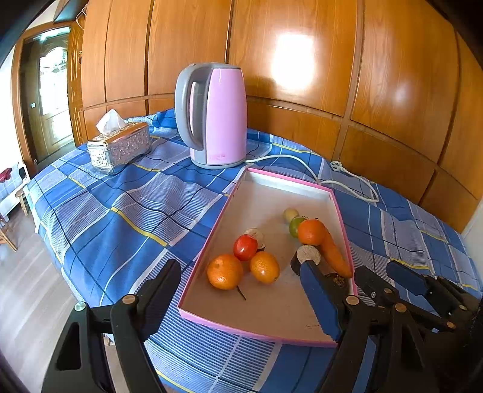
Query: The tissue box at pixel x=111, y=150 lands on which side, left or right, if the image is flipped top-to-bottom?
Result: left
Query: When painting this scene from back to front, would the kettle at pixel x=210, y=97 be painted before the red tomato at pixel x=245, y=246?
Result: yes
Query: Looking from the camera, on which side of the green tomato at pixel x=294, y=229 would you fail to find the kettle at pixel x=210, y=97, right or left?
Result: right
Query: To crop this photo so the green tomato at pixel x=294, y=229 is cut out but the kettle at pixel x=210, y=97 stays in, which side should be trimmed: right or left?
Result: right
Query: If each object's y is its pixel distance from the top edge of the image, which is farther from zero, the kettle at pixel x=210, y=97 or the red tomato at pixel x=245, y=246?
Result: the red tomato
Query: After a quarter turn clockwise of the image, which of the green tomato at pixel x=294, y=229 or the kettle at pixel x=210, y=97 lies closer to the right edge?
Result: the kettle
